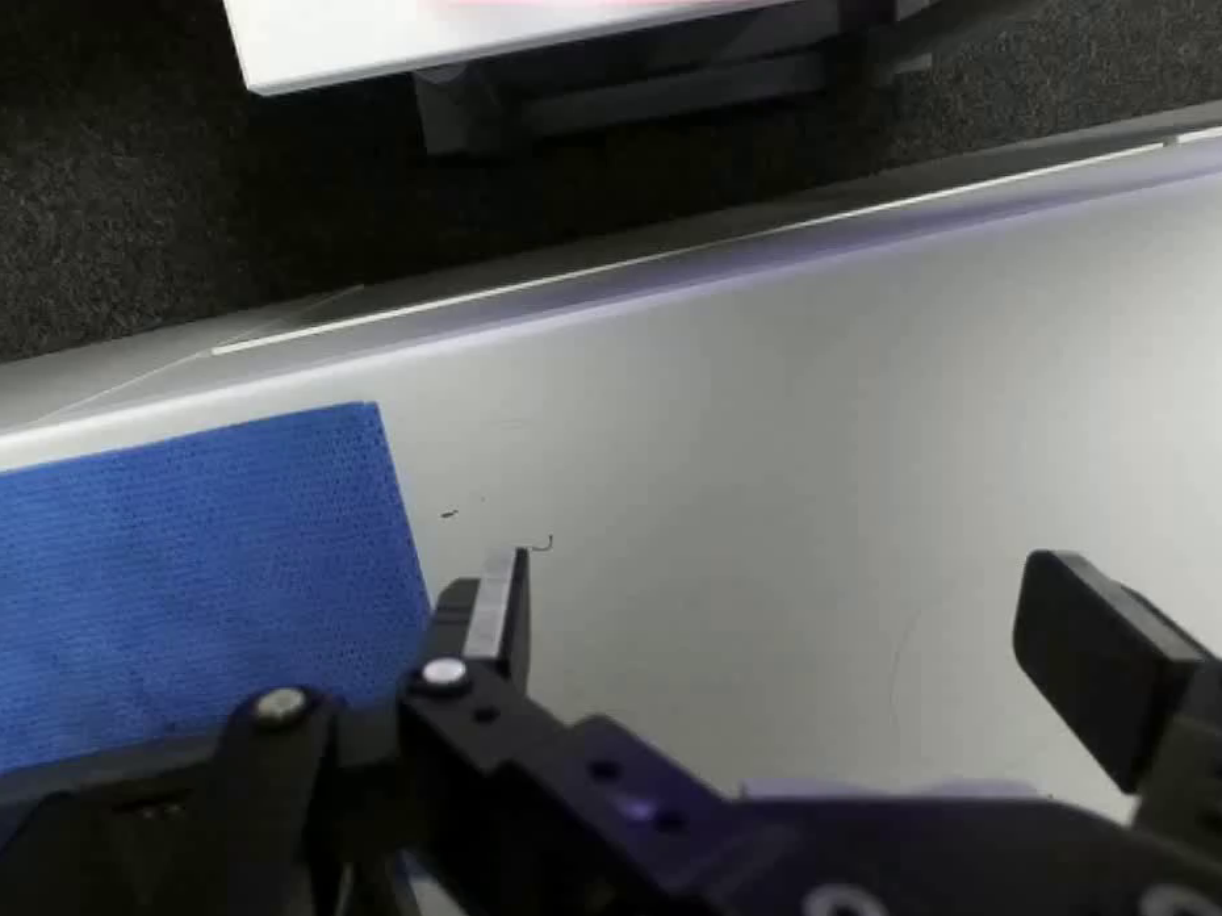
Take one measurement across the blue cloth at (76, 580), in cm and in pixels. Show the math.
Physical size ~ 11.3 cm
Edges: (47, 465), (119, 746)
Apparent size = sqrt((119 - 47)**2 + (746 - 465)**2) = 290 px
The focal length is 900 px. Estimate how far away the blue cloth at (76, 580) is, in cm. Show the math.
Depth = focal length * physical size / apparent size = 900 * 11.3 / 290 = 35.1 cm
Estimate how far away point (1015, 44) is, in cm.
115.6
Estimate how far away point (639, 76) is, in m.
1.073
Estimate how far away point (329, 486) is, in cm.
32.1
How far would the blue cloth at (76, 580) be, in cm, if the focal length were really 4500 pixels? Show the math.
Depth = focal length * physical size / apparent size = 4500 * 11.3 / 290 = 175.3 cm
